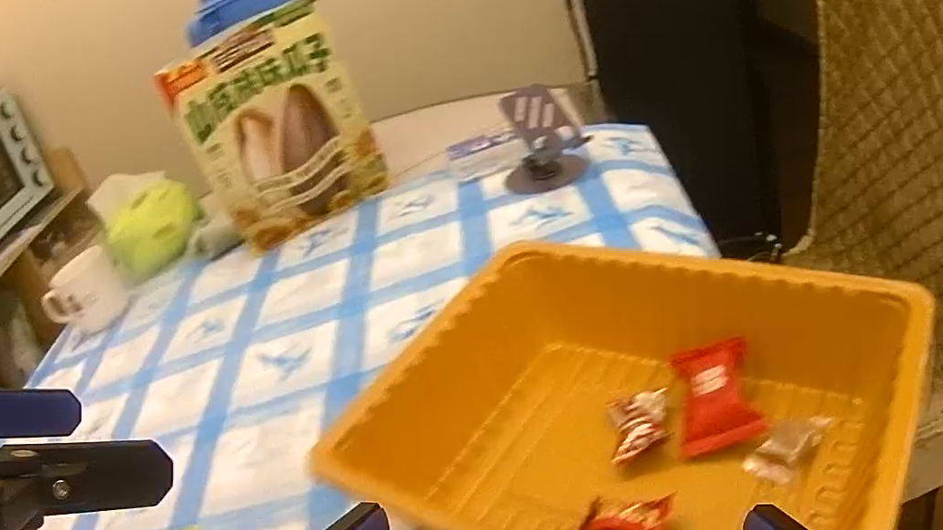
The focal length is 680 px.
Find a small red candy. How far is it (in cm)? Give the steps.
Pixel: (621, 526)
Opposite edges: (578, 528), (671, 525)
Apparent size = √((671 − 578)² + (528 − 525)²) = 93 px
Physical size ≈ 4.5 cm
Depth = focal length × physical size ÷ apparent size = 680 × 4.5 ÷ 93 = 32.9 cm
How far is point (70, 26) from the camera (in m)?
1.06
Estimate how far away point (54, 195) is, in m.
1.25
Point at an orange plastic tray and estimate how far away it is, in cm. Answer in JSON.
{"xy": [423, 396], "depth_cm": 38.1}
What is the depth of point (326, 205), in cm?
72.7
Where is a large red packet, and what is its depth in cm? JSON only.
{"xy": [712, 396], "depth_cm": 35.4}
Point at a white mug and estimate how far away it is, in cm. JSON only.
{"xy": [84, 288], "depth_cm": 65.5}
